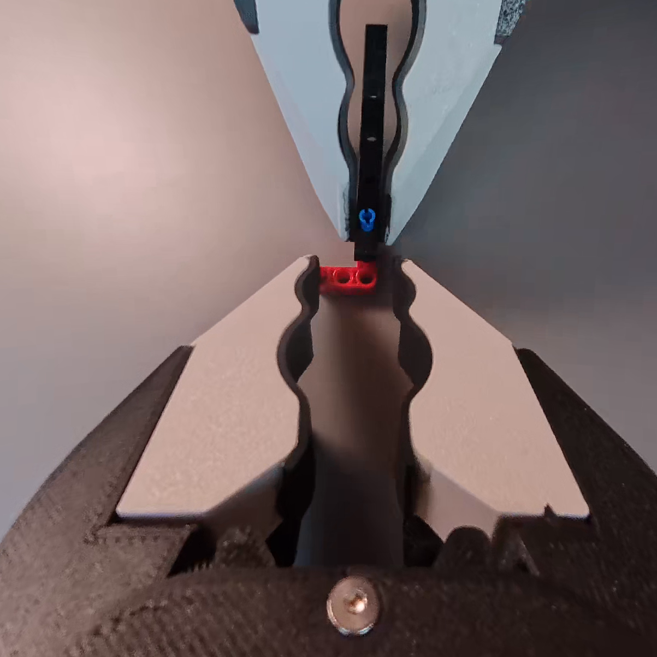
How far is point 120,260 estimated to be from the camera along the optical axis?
6.80 inches

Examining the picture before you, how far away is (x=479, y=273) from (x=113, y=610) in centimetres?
14.0

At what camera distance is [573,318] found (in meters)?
0.148

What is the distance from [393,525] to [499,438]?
7.7 cm

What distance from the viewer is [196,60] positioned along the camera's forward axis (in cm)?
19.6

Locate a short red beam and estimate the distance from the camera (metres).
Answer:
[348,278], 0.153 metres

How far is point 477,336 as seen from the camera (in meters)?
0.097

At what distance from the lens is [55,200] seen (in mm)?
183

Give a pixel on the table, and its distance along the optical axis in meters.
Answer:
(88, 234), 0.177 meters

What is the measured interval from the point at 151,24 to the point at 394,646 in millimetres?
251

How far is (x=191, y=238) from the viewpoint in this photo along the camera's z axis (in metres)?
0.172

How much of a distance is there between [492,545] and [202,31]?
0.231m

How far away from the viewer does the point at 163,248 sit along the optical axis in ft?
0.565

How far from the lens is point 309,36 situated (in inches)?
4.26

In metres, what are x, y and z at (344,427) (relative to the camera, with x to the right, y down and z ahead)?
(0.006, 0.032, 0.147)

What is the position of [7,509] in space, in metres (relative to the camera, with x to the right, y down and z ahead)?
(-0.102, 0.057, 0.152)
